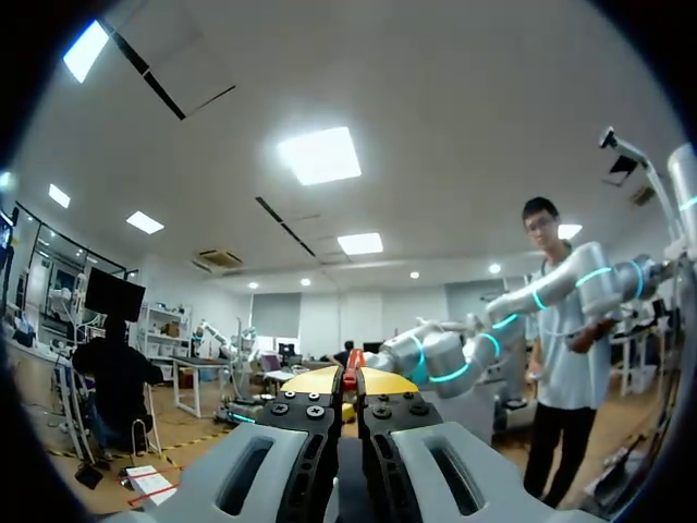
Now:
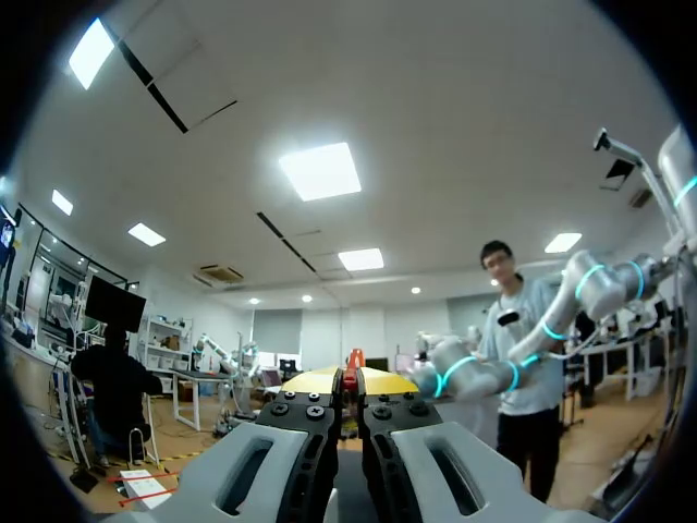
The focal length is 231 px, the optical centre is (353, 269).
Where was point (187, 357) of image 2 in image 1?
[187, 344]
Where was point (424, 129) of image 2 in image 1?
[425, 115]
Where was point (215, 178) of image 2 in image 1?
[213, 164]
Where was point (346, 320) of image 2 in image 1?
[345, 304]
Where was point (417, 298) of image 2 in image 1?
[416, 282]
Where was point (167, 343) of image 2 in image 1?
[166, 330]
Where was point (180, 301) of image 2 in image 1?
[179, 287]
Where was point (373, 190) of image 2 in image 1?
[372, 175]
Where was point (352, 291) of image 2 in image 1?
[351, 275]
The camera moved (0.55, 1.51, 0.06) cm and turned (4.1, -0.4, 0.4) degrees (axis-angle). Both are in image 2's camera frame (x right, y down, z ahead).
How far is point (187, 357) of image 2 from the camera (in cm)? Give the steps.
Same point in image 1: (187, 344)
Lens distortion: too large to triangulate
Depth ≈ 367.1 cm
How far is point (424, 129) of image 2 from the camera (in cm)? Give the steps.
Same point in image 1: (425, 115)
Lens distortion: too large to triangulate
Depth ≈ 149.4 cm
